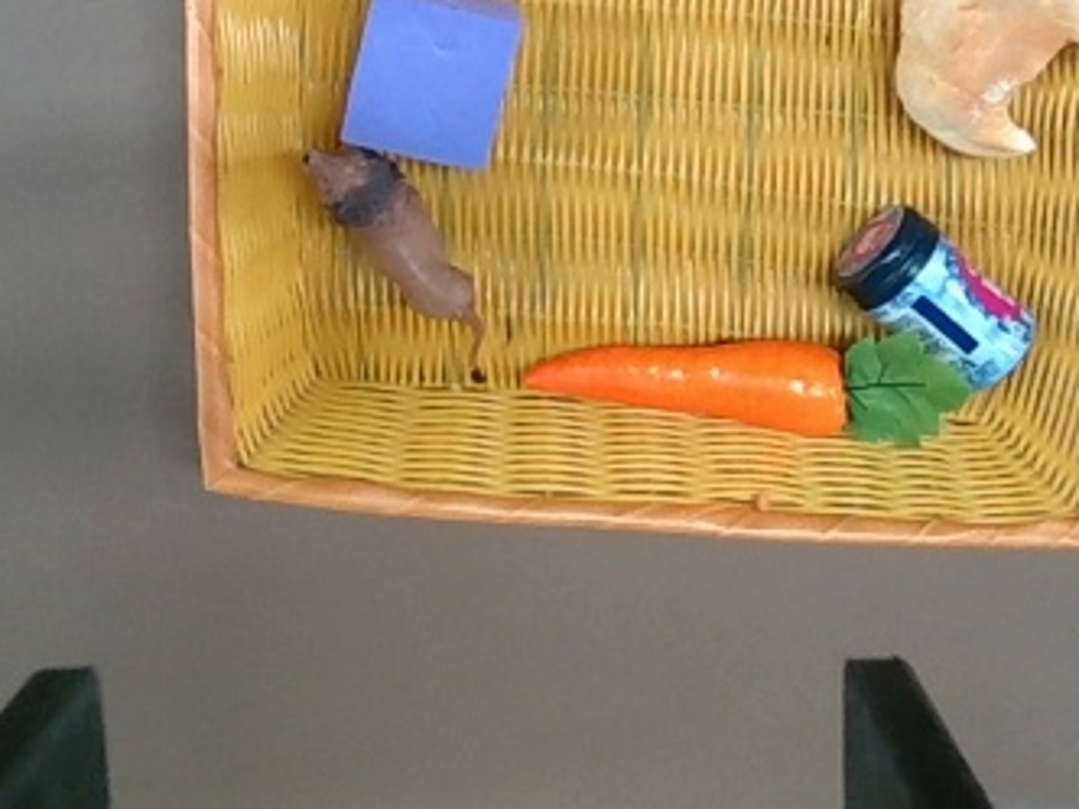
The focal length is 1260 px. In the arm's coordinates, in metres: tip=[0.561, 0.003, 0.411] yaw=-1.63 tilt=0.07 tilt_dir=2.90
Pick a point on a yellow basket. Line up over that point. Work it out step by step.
Yellow basket: at (216, 151)
Spot straight below the gripper: (541, 189)
Offset right in the picture ≈ -0.126 m
Offset up in the picture ≈ 0.028 m
Picture right, in the arm's axes = (cos(yaw), sin(yaw)) = (cos(-1.63), sin(-1.63)) = (-0.059, -0.998)
Picture up, in the arm's axes = (-sin(yaw), cos(yaw)) = (0.998, -0.059)
Move = offset right × picture right + offset up × picture up = -0.126 × (-0.059, -0.998) + 0.028 × (0.998, -0.059) = (0.035, 0.124) m
New position = tip + move = (0.561, 0.003) + (0.035, 0.124) = (0.596, 0.127) m
Distance to move = √(0.035² + 0.124²) = 0.129 m
Lined up before moving (within 0.02 m)? 0.129 ≥ 0.02, so no
